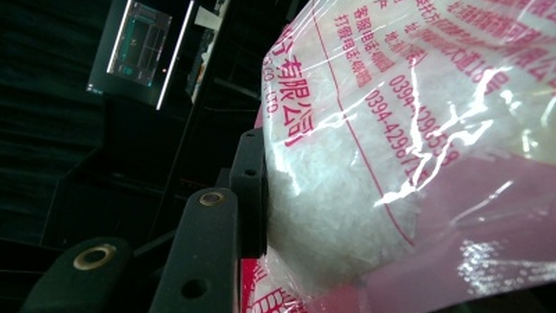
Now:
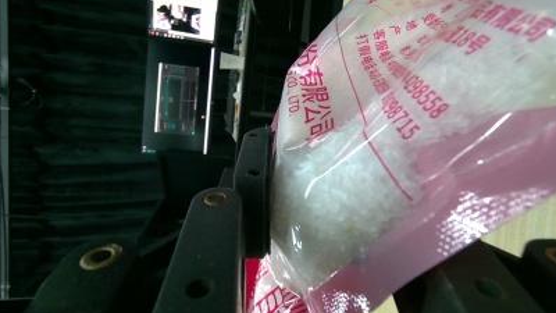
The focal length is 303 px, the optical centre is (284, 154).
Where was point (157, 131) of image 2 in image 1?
[110, 72]
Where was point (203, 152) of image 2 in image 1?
[156, 107]
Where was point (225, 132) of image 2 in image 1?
[185, 93]
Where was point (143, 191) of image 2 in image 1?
[80, 133]
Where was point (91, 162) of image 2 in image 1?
[22, 86]
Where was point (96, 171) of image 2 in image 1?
[27, 99]
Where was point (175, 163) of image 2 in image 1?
[122, 112]
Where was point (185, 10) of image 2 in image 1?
out of view
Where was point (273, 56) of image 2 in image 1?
[253, 29]
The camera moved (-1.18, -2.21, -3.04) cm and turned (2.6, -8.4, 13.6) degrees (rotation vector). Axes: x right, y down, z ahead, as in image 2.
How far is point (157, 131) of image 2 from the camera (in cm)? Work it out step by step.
Match in image 1: (110, 72)
Lens distortion: small
Corrected for the turn = (110, 72) rotated by (-2.6, 8.4, -13.6) degrees = (154, 126)
Disparity in y = 126 - 131 = -5 px, too small to triangulate
Depth ≈ 174.7 cm
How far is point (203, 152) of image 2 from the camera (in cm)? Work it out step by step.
Match in image 1: (156, 107)
Lens distortion: small
Corrected for the turn = (156, 107) rotated by (-2.6, 8.4, -13.6) degrees = (200, 147)
Disparity in y = 147 - 152 = -5 px, too small to triangulate
Depth ≈ 181.0 cm
